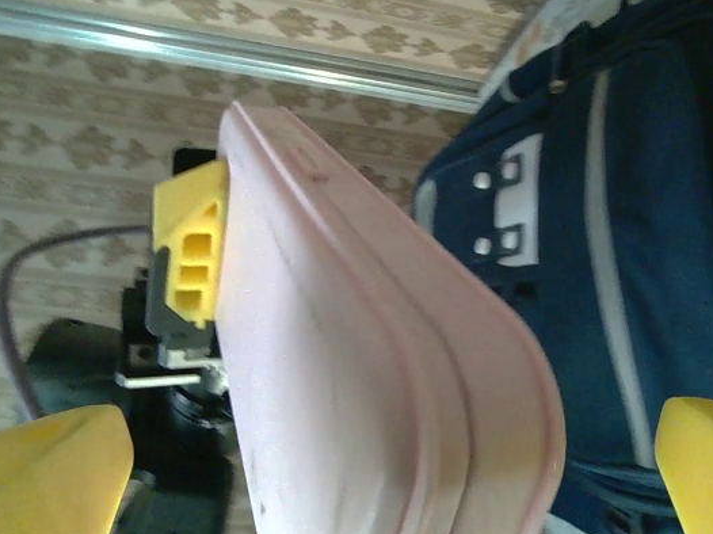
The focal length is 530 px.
Does a rightward nudge carry the backpack at (629, 190) toward the centre or away from the centre of the image? away from the centre
Suppose the image is cut down the middle and the two halves trade places. Would the part of the backpack at (629, 190) then sit in the right-hand half? no
